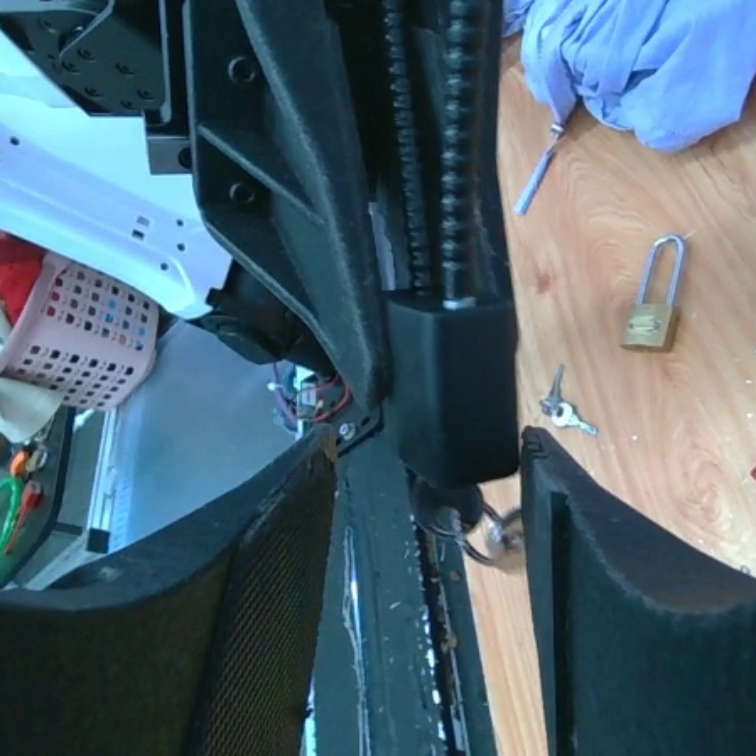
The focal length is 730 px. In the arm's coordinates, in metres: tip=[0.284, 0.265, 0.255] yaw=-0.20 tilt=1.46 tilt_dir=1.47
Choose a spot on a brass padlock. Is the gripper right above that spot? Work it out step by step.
Brass padlock: at (648, 334)
Spot straight below the gripper: (431, 442)
Gap right in the image ≈ -0.058 m (measured in the arm's xy plane; from this camera angle, the point appears right of the landing spot)
Gap up in the image ≈ 0.162 m
Image right, in the arm's axes = (cos(yaw), sin(yaw)) = (cos(-0.20), sin(-0.20)) = (0.980, -0.199)
Image up, in the arm's axes = (-sin(yaw), cos(yaw)) = (0.199, 0.980)
Move = gap right × image right + gap up × image up = -0.058 × (0.980, -0.199) + 0.162 × (0.199, 0.980) = (-0.025, 0.170) m
Target = tip + move = (0.284, 0.265) + (-0.025, 0.170) = (0.259, 0.435) m
Distance to move = √((-0.025)² + 0.170²) = 0.172 m
Lined up (within 0.02 m)? 0.172 ≥ 0.02, so no
